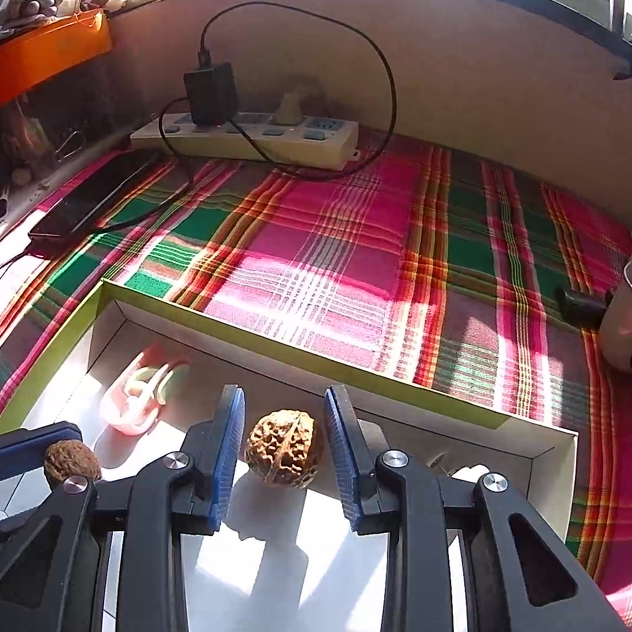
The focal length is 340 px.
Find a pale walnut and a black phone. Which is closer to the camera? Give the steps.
Pale walnut: pixel (284, 447), depth: about 11.1 cm
Black phone: pixel (68, 222), depth: about 25.0 cm
Comparison: 11.1 < 25.0
Closer: pale walnut
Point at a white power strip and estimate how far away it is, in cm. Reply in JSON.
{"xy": [324, 143], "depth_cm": 27.0}
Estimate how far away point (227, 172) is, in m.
0.292
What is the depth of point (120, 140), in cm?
41.0
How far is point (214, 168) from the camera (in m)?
0.302
